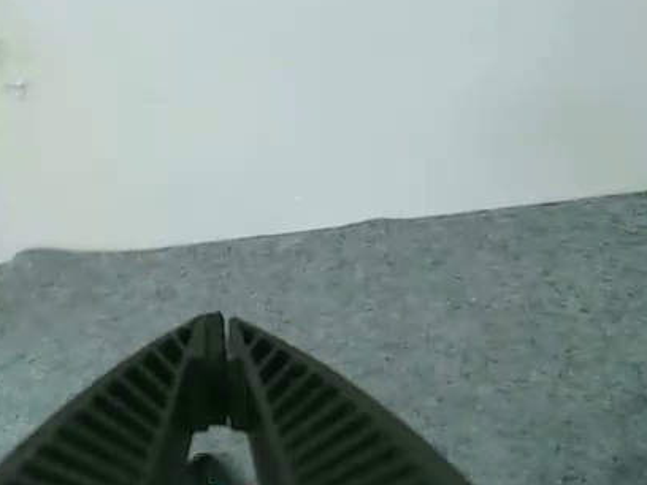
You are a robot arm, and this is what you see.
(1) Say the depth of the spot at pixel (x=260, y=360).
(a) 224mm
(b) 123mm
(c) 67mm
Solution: (b)
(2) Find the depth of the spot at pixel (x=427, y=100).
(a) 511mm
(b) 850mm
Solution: (a)
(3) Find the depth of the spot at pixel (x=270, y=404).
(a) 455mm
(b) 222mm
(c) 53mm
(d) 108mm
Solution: (d)
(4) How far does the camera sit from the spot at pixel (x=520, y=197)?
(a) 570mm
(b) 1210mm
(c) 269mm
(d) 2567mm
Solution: (a)
